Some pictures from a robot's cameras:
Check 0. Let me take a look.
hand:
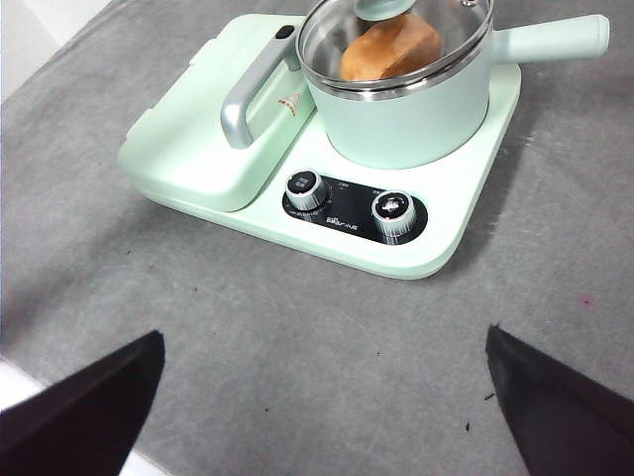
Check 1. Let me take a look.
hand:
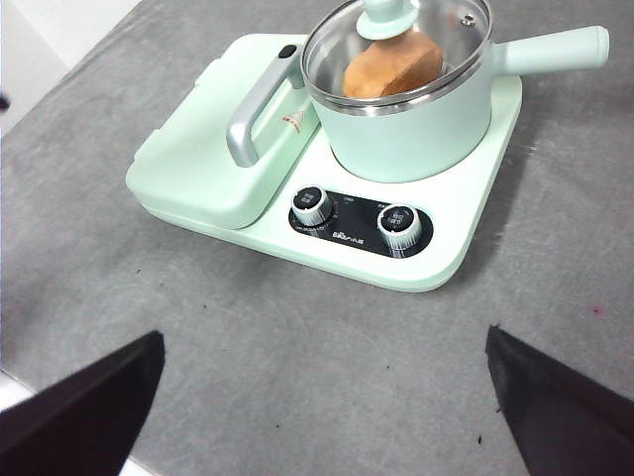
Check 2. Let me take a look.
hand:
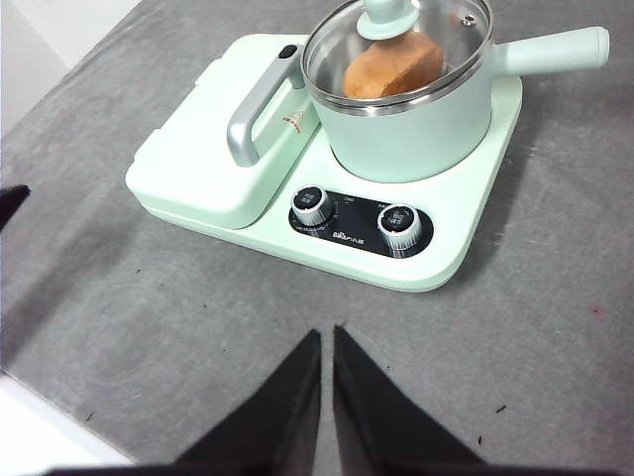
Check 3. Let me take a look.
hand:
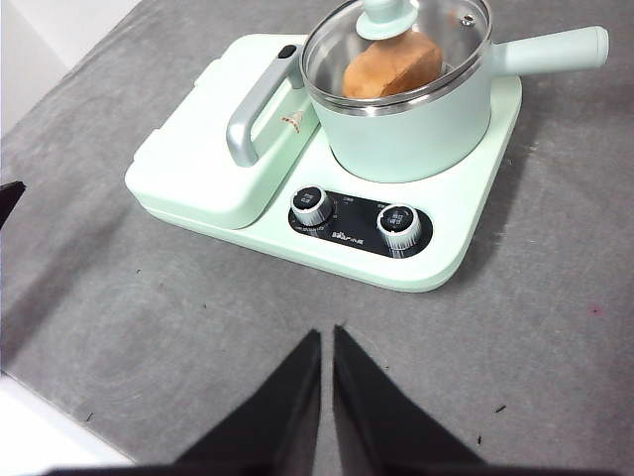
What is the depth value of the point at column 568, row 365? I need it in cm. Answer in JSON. {"value_cm": 32.8}
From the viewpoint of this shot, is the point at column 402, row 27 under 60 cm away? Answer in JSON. {"value": true}
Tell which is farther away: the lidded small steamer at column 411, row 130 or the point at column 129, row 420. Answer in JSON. {"value": "point at column 129, row 420"}
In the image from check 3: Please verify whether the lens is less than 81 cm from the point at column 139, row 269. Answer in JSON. {"value": true}
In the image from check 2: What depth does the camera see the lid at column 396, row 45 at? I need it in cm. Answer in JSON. {"value_cm": 36.4}
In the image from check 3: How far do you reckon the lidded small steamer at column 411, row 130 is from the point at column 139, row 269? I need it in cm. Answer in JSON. {"value_cm": 34.2}
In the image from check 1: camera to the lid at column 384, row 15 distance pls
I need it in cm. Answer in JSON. {"value_cm": 34.0}
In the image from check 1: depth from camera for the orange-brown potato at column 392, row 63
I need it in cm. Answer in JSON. {"value_cm": 36.1}
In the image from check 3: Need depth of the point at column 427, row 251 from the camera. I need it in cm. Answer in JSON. {"value_cm": 35.2}
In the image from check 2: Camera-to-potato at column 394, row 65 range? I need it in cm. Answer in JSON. {"value_cm": 36.1}
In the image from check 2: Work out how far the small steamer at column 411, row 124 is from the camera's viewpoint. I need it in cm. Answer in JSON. {"value_cm": 34.2}
